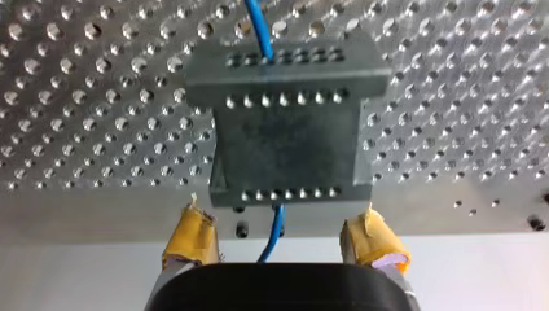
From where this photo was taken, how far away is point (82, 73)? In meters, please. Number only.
0.227
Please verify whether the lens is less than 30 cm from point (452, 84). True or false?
True
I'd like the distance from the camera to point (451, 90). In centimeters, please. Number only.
24.1
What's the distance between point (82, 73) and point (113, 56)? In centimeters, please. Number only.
2.3
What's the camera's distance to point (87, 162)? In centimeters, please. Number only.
26.9
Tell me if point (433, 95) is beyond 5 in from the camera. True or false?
True
